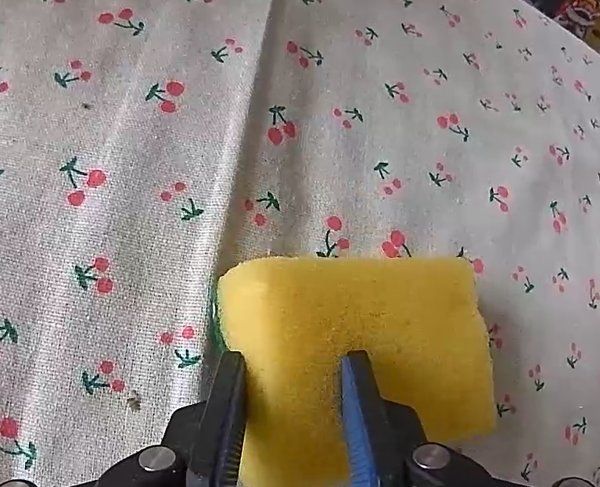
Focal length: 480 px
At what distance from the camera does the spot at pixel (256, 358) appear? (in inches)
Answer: ~4.5 inches.
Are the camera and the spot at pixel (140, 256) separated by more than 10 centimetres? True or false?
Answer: True.
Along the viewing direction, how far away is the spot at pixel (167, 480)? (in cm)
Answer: ~7.2 centimetres.
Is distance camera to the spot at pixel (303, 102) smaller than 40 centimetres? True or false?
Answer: True.
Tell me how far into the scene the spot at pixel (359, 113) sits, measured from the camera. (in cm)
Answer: ~19.5 centimetres.
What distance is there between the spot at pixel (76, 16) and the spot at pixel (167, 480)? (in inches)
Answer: ~6.4 inches.
